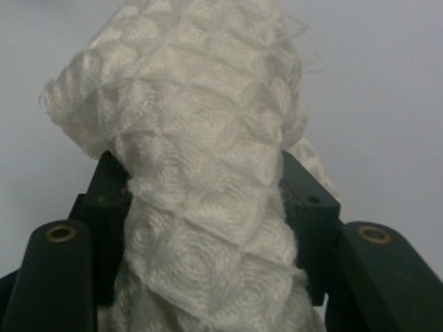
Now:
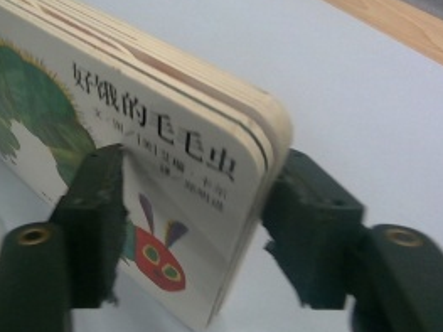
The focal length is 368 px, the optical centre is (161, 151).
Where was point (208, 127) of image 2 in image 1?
out of view
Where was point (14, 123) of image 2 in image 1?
out of view
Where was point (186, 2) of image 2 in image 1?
out of view
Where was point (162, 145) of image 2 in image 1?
out of view
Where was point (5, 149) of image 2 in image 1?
out of view
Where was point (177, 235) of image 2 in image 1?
out of view
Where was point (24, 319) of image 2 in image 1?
on the gripper
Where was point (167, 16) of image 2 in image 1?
out of view
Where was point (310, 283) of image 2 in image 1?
on the gripper
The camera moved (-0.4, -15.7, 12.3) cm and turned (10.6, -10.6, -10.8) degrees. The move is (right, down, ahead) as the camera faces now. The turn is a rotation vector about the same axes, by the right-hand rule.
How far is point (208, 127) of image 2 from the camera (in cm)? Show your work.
Same point in image 1: out of view, so can't triangulate
Depth by eye ≈ 7.2 cm
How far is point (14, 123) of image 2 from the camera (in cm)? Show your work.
Same point in image 1: out of view, so can't triangulate
Depth by eye ≈ 16.9 cm
